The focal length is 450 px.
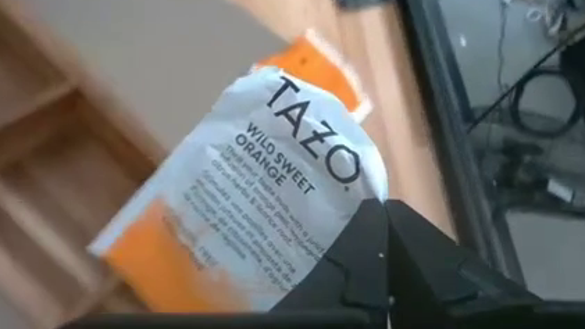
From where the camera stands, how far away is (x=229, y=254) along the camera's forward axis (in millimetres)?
123

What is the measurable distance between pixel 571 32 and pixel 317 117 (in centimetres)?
259.5

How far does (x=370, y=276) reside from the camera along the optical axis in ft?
0.22

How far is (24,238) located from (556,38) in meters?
2.51

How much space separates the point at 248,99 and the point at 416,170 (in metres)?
0.24

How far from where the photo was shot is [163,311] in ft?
0.42

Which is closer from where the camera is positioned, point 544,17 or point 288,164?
point 288,164

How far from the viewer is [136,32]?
283 millimetres

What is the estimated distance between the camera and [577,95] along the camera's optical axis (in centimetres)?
175.8

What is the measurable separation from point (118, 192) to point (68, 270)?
0.137 ft

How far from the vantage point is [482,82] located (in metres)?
1.78

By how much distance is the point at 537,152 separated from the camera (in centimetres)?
113.3

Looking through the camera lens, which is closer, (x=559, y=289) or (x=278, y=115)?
(x=278, y=115)

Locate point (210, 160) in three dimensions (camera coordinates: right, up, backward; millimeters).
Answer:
(-21, 1, -124)

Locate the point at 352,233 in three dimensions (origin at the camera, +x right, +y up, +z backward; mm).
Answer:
(11, -13, -84)

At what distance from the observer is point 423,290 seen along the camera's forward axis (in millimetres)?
68

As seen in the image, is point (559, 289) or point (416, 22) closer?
point (416, 22)

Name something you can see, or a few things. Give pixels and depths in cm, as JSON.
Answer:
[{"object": "orange-and-white tea packet", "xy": [248, 203], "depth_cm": 12.2}]
